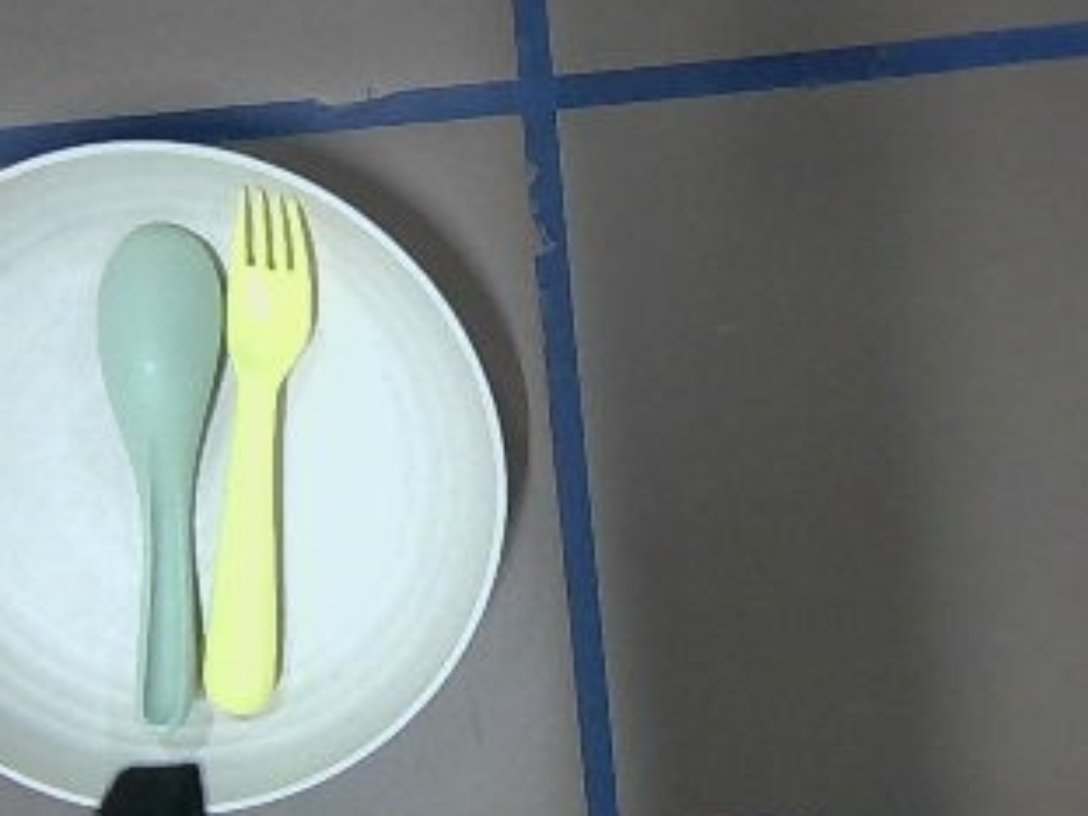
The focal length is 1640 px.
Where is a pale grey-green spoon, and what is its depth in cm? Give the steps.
Position in the image: (155, 288)
Edges: (160, 225), (160, 723)
Apparent span = 723 - 225 = 498 px
Physical span ~ 15.1 cm
Distance = focal length * physical span / apparent span = 1640 * 15.1 / 498 = 49.7 cm
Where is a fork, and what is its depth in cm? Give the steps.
Position in the image: (274, 267)
Edges: (244, 713), (277, 196)
Apparent span = sqrt((277 - 244)**2 + (713 - 196)**2) = 518 px
Physical span ~ 15.8 cm
Distance = focal length * physical span / apparent span = 1640 * 15.8 / 518 = 50.0 cm
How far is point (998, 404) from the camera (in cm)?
50.4
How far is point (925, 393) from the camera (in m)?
0.503
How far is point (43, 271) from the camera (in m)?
0.486
